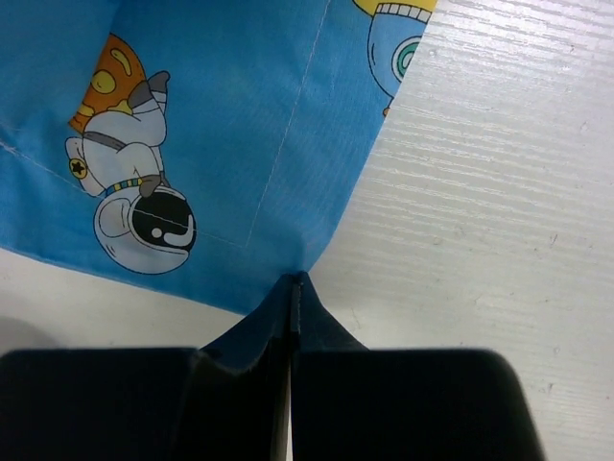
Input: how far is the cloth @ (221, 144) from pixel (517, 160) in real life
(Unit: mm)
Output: 103 mm
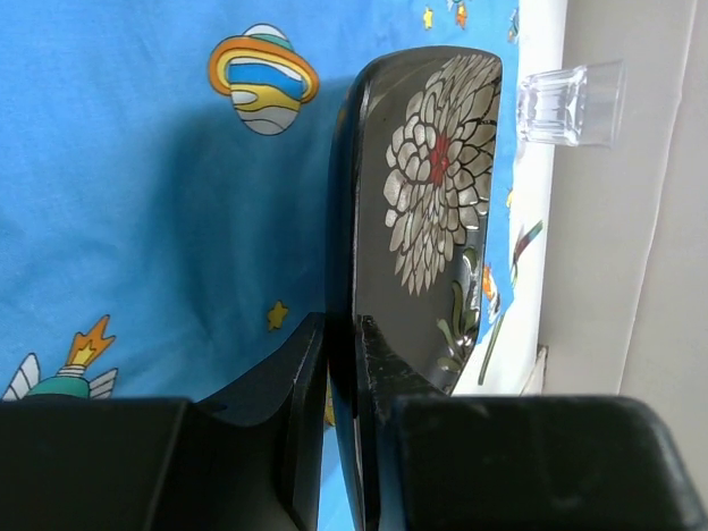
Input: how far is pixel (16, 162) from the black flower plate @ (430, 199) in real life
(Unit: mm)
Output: 167 mm
